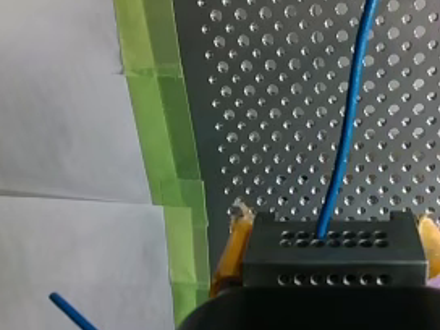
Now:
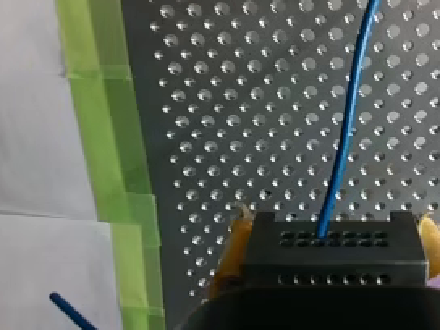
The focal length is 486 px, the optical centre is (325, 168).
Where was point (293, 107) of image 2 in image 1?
[329, 101]
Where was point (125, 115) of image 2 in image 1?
[177, 109]
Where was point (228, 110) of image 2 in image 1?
[270, 104]
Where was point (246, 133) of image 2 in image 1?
[286, 124]
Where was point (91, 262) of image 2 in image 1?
[144, 241]
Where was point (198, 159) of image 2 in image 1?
[242, 148]
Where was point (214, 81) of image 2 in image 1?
[258, 78]
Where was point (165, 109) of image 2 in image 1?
[214, 103]
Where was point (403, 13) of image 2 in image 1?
[428, 15]
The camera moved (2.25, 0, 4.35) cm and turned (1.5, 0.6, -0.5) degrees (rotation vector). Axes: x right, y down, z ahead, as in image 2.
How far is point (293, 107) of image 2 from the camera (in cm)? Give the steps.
In image 1: (329, 101)
Lens distortion: small
With the camera's turn undone = (329, 101) rotated by (-1.5, -0.6, 0.5) degrees = (324, 114)
Disparity in x = 324 − 293 = 31 px
Pixels from centre = 324 − 325 = -1 px
Depth = (focal length × move right − pixels from centre × move ahead) / disparity = (486 × 2.25 − (-1) × 4.35) / 31 = (1093.5 − (-4.35)) / 31 = 1097.85 / 31 = 35.4 cm
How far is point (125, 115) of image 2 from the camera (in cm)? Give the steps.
In image 1: (177, 109)
Lens distortion: small
With the camera's turn undone = (177, 109) rotated by (-1.5, -0.6, 0.5) degrees = (172, 120)
Disparity in x = 172 − 125 = 47 px
Pixels from centre = 172 − 325 = -153 px
Depth = (focal length × move right − pixels from centre × move ahead) / disparity = (486 × 2.25 − (-153) × 4.35) / 47 = (1093.5 − (-665.55)) / 47 = 1759.05 / 47 = 37.4 cm
